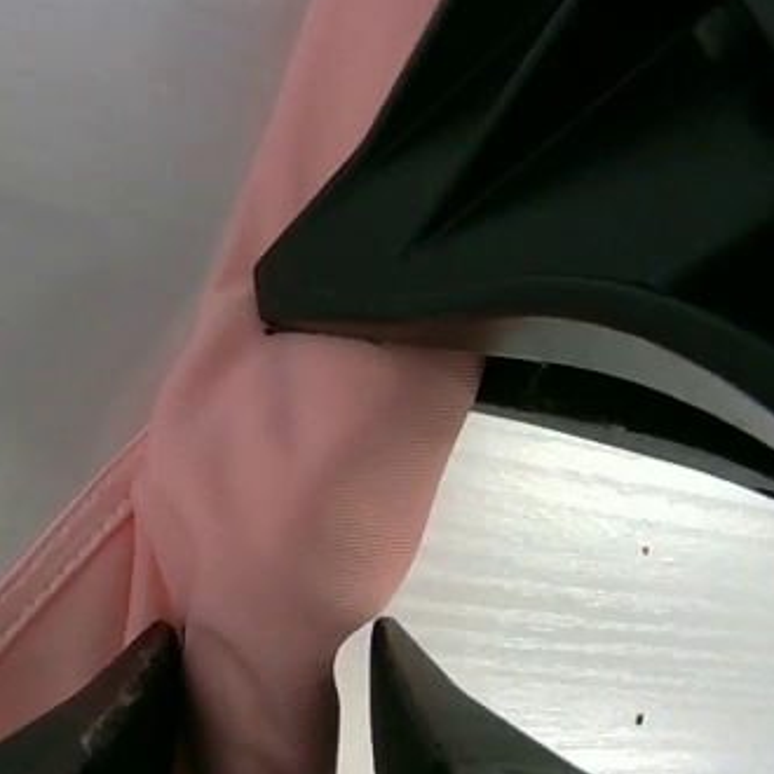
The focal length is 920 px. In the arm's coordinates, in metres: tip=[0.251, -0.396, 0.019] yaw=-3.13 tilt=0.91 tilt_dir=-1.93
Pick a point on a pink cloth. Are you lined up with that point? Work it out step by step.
Pink cloth: at (256, 524)
Where the gripper would land if lowered vertically: (263, 637)
Error right in the image ~ -0.008 m
Error up in the image ~ 0.019 m
Image right, in the arm's axes = (cos(yaw), sin(yaw)) = (cos(-3.13), sin(-3.13)) = (-1.000, -0.012)
Image up, in the arm's axes = (-sin(yaw), cos(yaw)) = (0.012, -1.000)
Move = error right * image right + error up * image up = -0.008 * (-1.000, -0.012) + 0.019 * (0.012, -1.000) = (0.008, -0.019) m
Goal = tip + move = (0.251, -0.396) + (0.008, -0.019) = (0.259, -0.415) m
Length of the move = sqrt(0.008**2 + (-0.019)**2) = 0.021 m
Lined up (within 0.02 m)? 0.021 >= 0.02, so no
